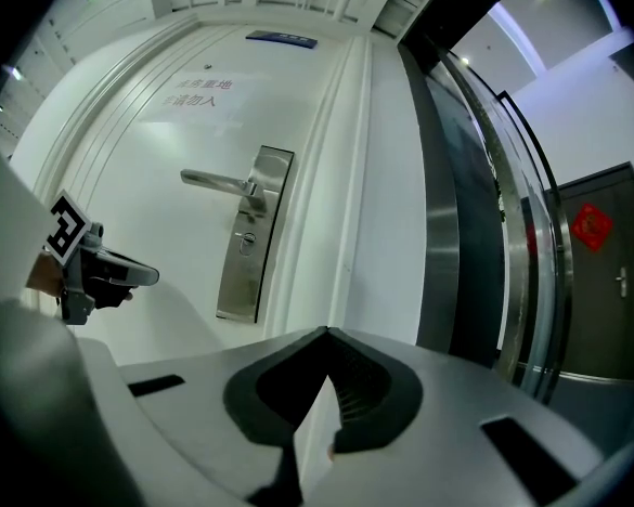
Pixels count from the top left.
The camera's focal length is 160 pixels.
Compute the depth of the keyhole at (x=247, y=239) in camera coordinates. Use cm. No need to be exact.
Approximately 27 centimetres.

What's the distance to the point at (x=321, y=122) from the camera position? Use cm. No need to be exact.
Approximately 29 centimetres.

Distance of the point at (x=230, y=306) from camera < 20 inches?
Yes.

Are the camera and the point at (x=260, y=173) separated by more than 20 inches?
No.

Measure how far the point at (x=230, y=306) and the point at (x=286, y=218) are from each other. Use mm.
Approximately 177 millimetres.

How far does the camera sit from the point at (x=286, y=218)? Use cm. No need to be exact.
Approximately 28 centimetres.

